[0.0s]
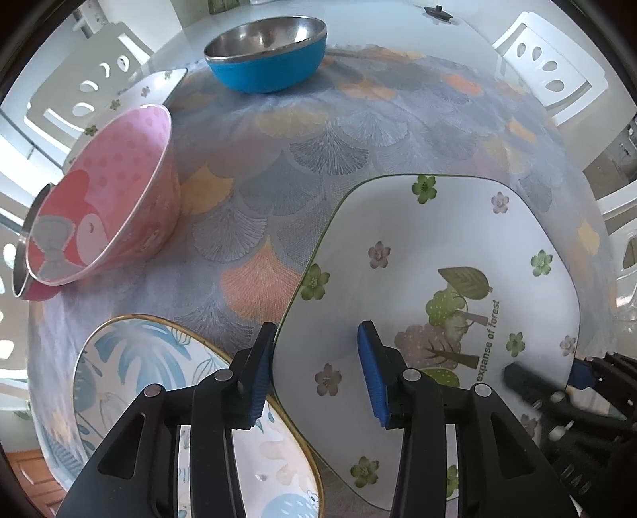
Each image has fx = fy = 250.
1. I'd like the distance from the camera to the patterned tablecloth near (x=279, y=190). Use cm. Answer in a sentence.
The range from the camera to the patterned tablecloth near (x=279, y=190) is 14.6 centimetres.
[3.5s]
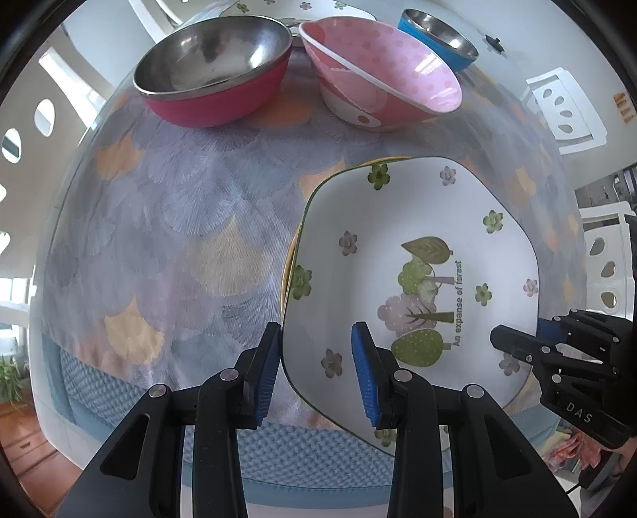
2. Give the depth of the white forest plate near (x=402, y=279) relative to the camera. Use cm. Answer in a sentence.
The camera sees the white forest plate near (x=402, y=279) at a depth of 15.5 centimetres.
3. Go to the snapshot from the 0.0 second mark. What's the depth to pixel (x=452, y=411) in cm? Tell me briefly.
The photo places pixel (x=452, y=411) at a depth of 6.0 centimetres.
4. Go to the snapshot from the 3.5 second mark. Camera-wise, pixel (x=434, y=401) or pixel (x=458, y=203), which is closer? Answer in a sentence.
Comparing how far pixel (x=434, y=401) and pixel (x=458, y=203) are from the camera, the nearer is pixel (x=434, y=401).
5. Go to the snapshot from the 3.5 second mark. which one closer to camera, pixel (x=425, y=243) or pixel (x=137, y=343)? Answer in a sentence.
In the depth comparison of pixel (x=425, y=243) and pixel (x=137, y=343), the closer one is pixel (x=137, y=343).
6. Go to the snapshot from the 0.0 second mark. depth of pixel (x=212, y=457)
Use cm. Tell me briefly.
Measured from the camera, pixel (x=212, y=457) is 4.3 centimetres away.
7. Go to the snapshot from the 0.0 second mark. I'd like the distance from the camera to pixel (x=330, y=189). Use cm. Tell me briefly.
Pixel (x=330, y=189) is at a depth of 14.3 centimetres.
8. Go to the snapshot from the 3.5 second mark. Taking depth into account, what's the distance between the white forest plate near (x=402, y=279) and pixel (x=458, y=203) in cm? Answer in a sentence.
The white forest plate near (x=402, y=279) and pixel (x=458, y=203) are 7.0 centimetres apart.
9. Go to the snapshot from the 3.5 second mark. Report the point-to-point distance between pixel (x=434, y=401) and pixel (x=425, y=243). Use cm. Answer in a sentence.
The segment joining pixel (x=434, y=401) and pixel (x=425, y=243) has a length of 12.0 centimetres.
